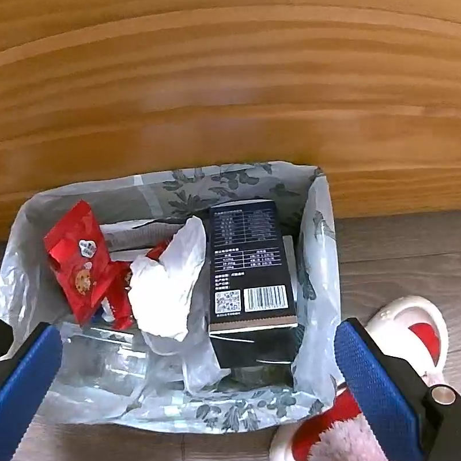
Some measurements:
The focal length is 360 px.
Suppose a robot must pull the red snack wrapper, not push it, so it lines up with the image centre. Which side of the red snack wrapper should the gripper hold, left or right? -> right
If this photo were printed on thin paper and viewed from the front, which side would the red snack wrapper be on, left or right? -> left
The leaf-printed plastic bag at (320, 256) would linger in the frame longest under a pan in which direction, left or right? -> right
